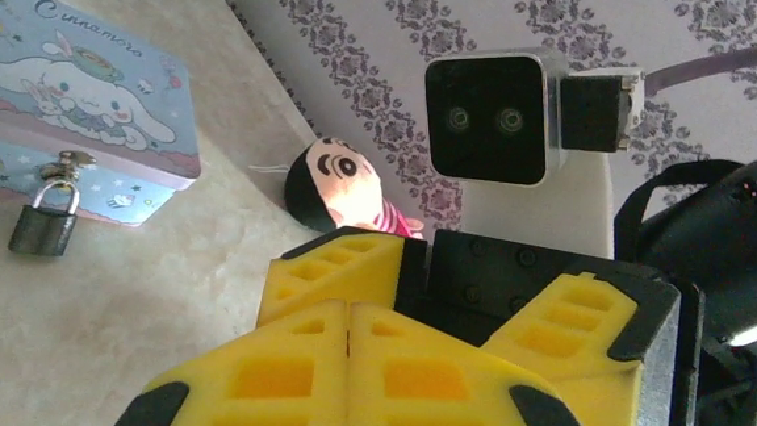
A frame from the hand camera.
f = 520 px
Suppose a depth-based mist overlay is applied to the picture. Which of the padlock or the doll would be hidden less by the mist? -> the padlock
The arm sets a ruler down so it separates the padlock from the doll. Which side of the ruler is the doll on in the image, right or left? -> right
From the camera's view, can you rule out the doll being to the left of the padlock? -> yes
